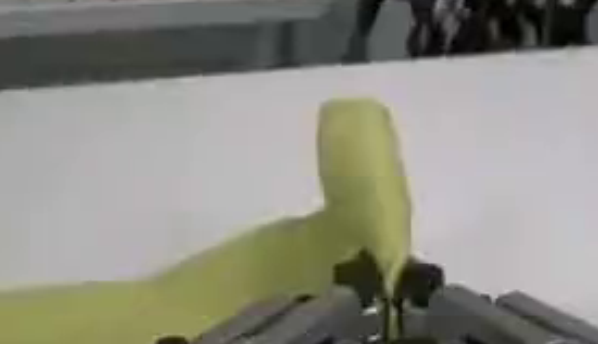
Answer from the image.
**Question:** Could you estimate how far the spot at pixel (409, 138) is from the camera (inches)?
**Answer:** 19.3 in

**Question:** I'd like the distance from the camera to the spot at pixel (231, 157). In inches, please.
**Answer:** 18.2 in

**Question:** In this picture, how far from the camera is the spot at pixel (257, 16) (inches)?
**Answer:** 39.7 in

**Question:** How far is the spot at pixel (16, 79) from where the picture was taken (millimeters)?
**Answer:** 1309 mm

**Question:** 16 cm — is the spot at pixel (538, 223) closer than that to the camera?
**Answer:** No

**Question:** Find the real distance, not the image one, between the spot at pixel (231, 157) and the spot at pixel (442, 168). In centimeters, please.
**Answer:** 13.4 cm

